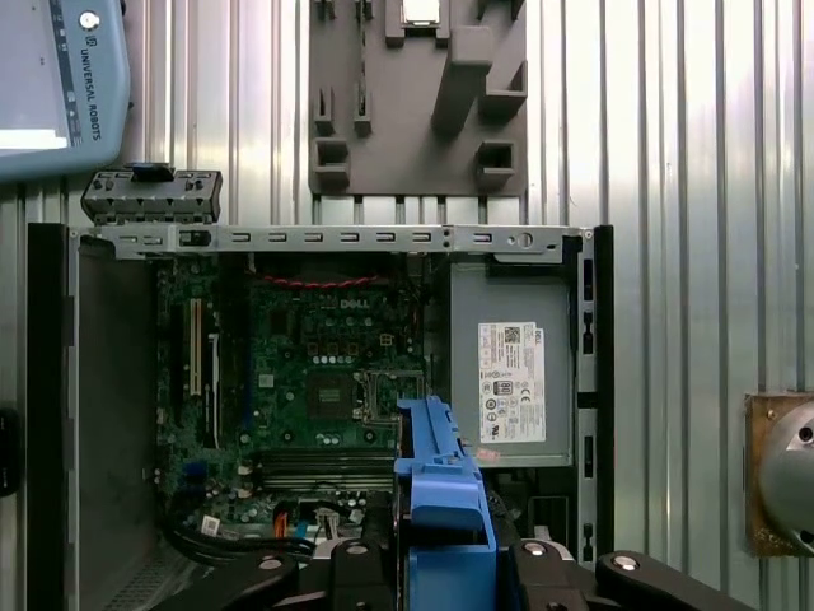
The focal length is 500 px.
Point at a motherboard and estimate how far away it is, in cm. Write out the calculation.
Location: (286, 372)
Edges: (158, 396), (413, 398)
Size in pixels = sqrt((413 - 158)^2 + (398 - 396)^2) = 255 px
Real size ≈ 23.1 cm
Depth = focal length * real size / size in pixels = 500 * 23.1 / 255 = 45.3 cm
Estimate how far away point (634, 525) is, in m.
0.486
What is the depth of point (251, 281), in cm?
45.9
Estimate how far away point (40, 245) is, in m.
0.301
